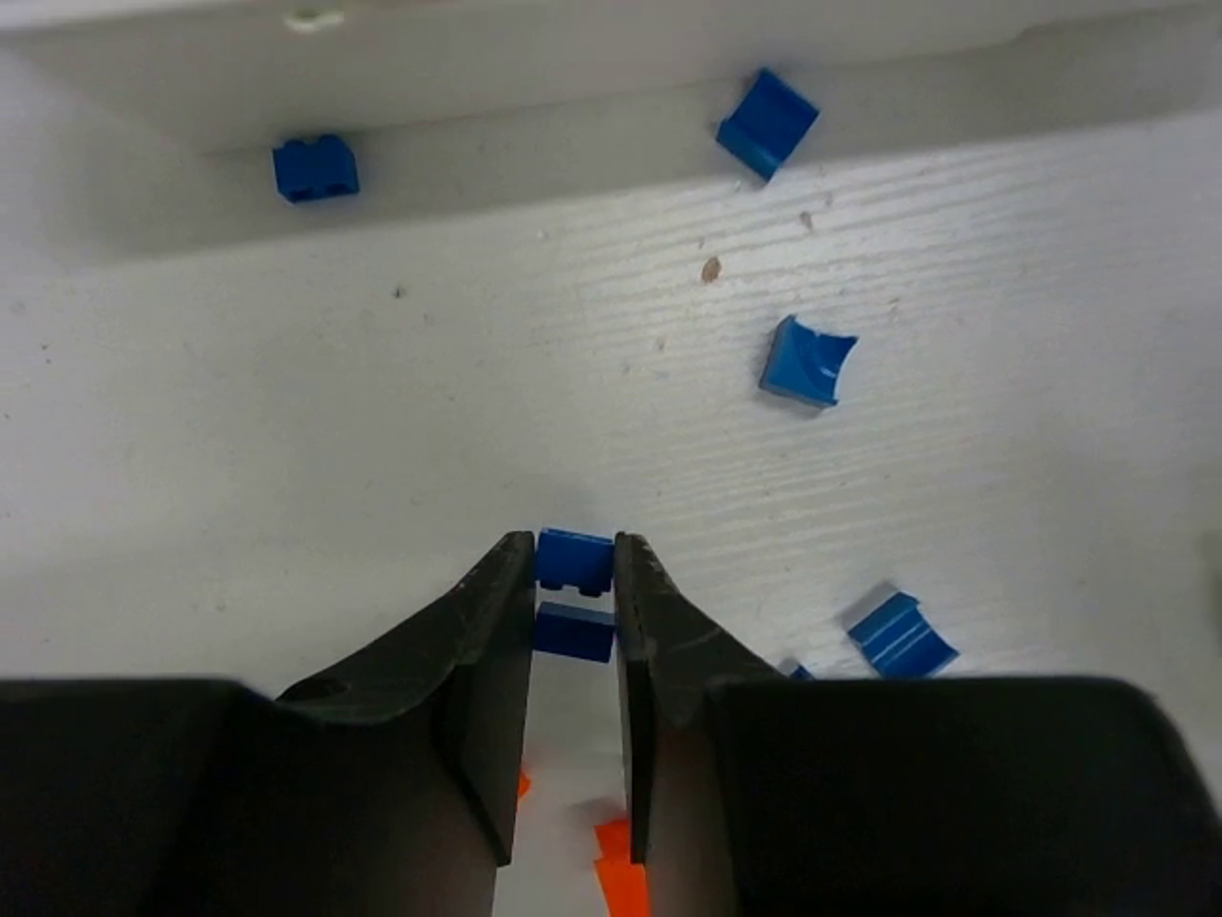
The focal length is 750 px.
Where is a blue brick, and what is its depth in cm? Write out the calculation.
Position in the image: (770, 123)
Endpoints: (739, 103), (794, 147)
Span in the image = √((794 − 739)² + (147 − 103)²) = 70 px
Real span ≈ 1.6 cm
Depth = focal length × real span ÷ span in the image = 750 × 1.6 ÷ 70 = 17.1 cm
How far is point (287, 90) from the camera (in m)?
0.141
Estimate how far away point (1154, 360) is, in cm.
17.0
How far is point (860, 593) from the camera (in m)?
0.169
